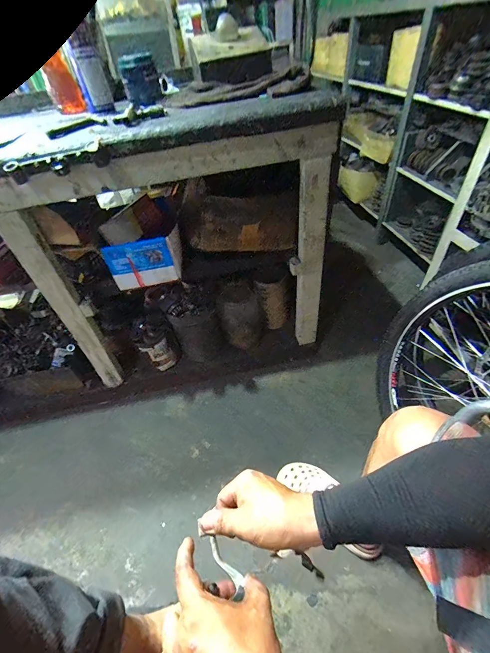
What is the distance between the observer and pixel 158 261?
0.852 m

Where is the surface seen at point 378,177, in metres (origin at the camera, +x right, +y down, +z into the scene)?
(0.736, -0.824, 1.655)

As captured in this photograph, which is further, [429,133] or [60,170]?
[429,133]

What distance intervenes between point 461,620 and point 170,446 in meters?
0.854

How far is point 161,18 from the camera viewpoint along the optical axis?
3.098 feet

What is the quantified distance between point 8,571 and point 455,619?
0.555 metres

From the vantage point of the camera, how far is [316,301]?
1046 millimetres

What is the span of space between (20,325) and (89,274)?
18.30 inches

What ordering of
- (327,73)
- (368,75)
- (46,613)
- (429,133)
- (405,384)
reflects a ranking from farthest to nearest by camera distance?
(327,73), (368,75), (429,133), (405,384), (46,613)

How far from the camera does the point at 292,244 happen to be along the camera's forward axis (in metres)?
0.925

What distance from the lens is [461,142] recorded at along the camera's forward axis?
1062mm

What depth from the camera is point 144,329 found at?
1.024 metres

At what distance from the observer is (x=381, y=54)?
1399 millimetres

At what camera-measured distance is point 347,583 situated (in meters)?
0.715

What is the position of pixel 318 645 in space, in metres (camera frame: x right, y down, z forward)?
(0.158, 0.692, 0.650)

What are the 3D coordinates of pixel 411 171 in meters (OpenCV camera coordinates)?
(0.765, -0.713, 1.377)

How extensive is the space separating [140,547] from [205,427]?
360 mm

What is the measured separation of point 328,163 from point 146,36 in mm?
791

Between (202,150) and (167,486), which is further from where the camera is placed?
(167,486)

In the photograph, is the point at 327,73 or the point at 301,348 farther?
the point at 327,73

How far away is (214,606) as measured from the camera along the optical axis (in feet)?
0.913

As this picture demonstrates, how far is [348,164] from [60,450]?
2098 millimetres

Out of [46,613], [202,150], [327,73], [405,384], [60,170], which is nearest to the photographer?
[46,613]
